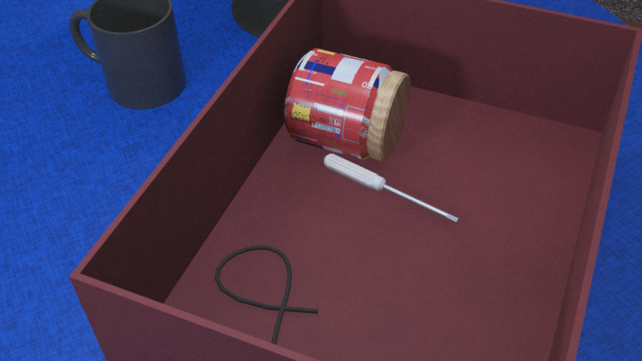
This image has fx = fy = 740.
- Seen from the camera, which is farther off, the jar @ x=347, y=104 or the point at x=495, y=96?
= point at x=495, y=96
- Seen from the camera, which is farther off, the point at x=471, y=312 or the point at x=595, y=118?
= point at x=595, y=118
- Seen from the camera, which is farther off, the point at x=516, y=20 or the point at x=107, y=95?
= point at x=107, y=95
